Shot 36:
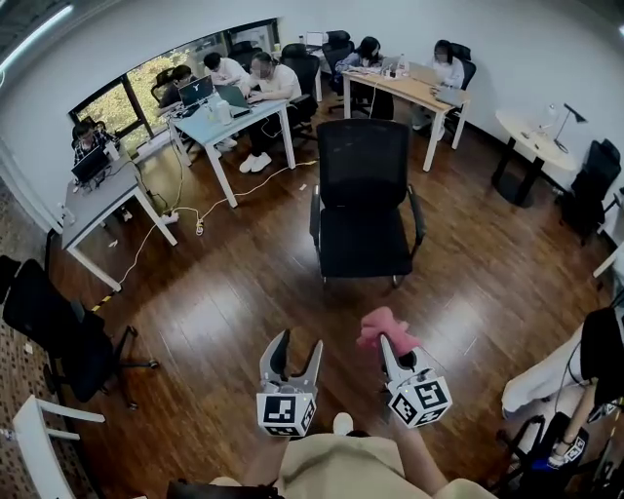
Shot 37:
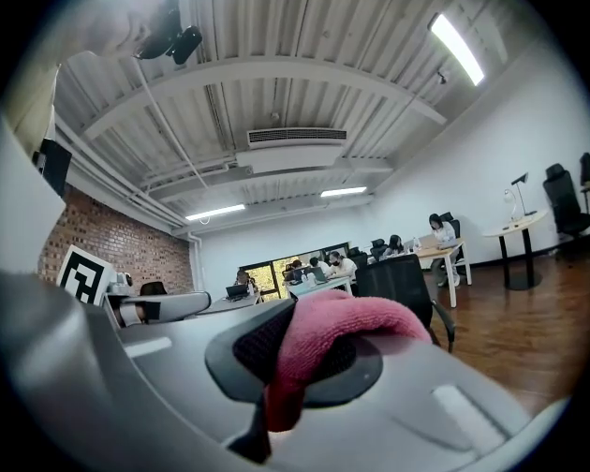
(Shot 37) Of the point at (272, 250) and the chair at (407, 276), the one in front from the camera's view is the chair at (407, 276).
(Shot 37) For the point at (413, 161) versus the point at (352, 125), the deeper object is the point at (413, 161).
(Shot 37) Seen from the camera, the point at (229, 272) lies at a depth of 3.61 m.
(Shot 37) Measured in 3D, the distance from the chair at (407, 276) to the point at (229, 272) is 3.86 m.
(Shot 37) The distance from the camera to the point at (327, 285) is 1.77 m.
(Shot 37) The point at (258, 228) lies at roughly 3.93 m from the camera.
